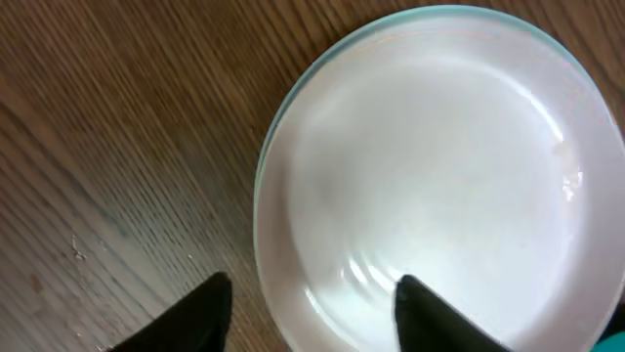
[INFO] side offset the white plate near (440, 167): right 0.073 meters
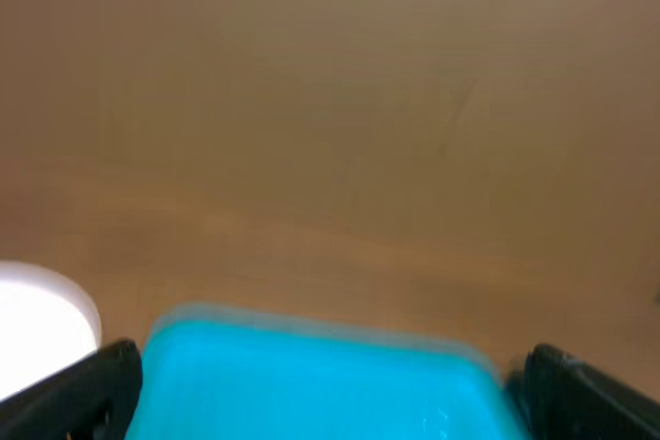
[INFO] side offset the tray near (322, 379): left 0.013 meters
